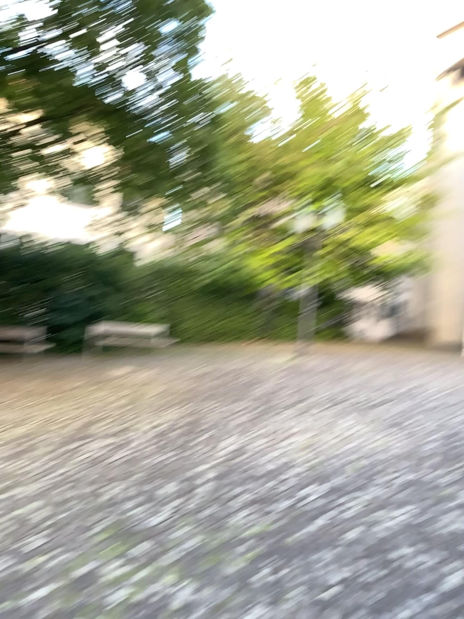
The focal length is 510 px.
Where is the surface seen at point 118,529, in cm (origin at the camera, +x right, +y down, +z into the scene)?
(-65, 131, 297)

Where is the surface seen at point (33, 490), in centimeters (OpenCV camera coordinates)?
(-137, 130, 355)

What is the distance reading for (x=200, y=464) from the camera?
13.7 ft

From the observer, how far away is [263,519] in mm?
3113

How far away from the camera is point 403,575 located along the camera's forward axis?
2.50m

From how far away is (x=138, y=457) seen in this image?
4.34 meters

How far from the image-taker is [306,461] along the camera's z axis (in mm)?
4270

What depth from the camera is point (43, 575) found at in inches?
97.3

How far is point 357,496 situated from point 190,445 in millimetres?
1711

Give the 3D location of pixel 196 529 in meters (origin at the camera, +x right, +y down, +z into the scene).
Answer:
(-0.20, 1.31, 2.97)

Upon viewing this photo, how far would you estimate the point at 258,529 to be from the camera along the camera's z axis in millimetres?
2980

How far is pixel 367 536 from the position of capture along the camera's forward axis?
2.91m

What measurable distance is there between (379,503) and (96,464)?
219 cm

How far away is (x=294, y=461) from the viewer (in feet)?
14.0
